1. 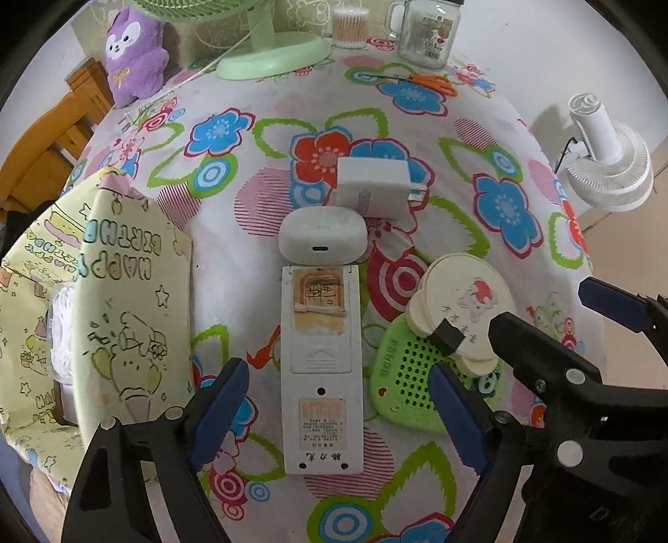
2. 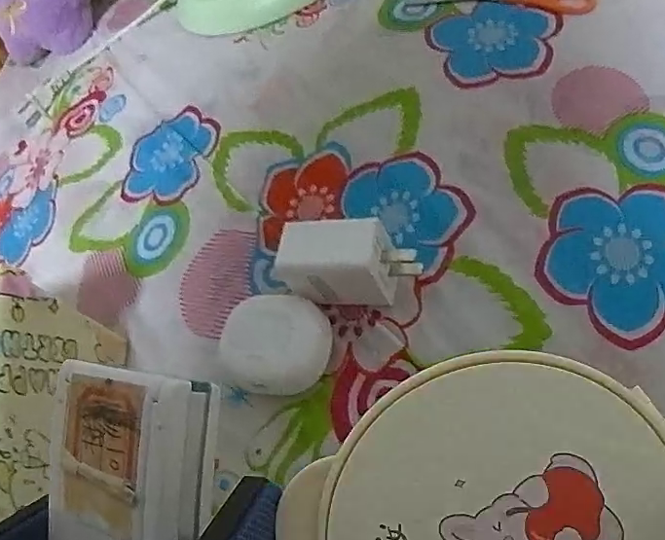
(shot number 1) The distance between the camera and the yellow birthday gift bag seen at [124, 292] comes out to three inches.
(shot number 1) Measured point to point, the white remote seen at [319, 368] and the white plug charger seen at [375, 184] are four inches apart.
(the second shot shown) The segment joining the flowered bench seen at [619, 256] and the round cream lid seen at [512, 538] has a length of seven inches.
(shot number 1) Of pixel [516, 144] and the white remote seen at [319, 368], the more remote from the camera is pixel [516, 144].
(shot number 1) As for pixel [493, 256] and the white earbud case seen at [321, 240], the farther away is pixel [493, 256].
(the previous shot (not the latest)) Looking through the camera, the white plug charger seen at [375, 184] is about six inches away.
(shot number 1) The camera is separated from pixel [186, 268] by six inches.
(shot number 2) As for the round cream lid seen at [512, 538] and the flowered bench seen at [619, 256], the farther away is the flowered bench.
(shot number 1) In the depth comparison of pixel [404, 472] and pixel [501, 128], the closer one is pixel [404, 472].
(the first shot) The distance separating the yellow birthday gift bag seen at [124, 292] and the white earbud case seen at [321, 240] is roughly four inches.
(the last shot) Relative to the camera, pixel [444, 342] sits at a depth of ten inches.
